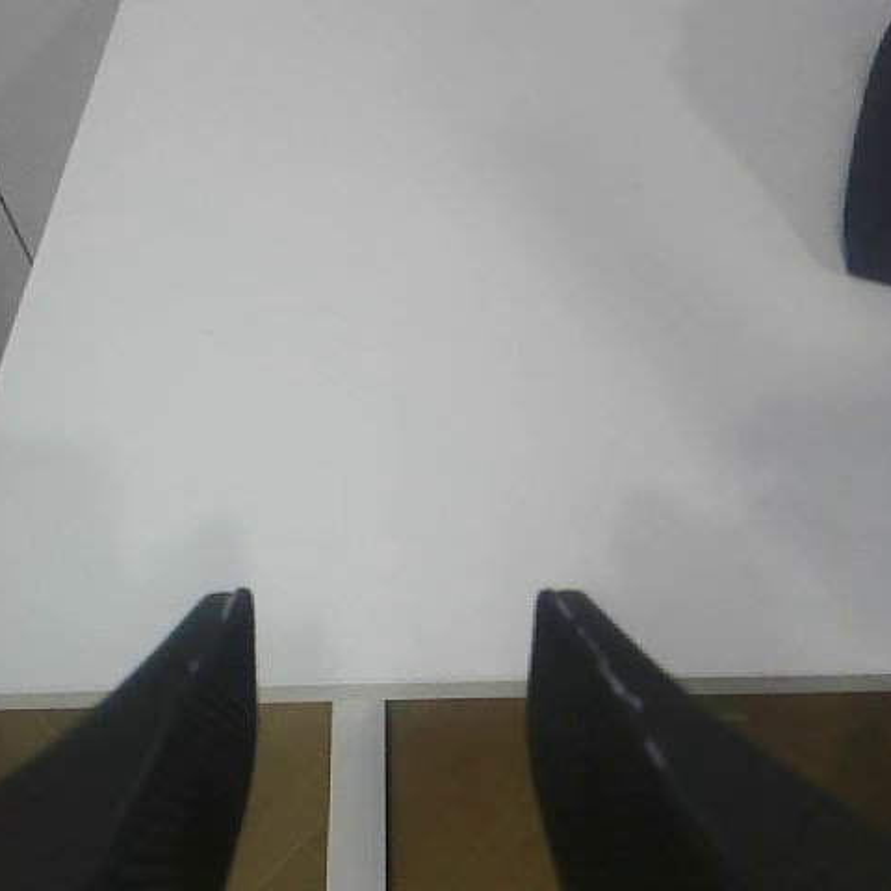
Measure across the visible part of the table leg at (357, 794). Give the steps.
True size ≈ 5.8 cm
Edge pixels: (331, 794), (385, 794)
Size in the image = 385 − 331 = 54 px
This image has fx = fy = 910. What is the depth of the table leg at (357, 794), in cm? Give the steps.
Depth = focal length × true size ÷ size in the image = 910 × 5.8 ÷ 54 = 97.7 cm
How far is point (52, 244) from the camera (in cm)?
47.4
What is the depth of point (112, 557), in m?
0.36
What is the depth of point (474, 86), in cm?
54.6
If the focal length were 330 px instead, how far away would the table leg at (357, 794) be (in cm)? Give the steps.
Depth = focal length × true size ÷ size in the image = 330 × 5.8 ÷ 54 = 35.4 cm
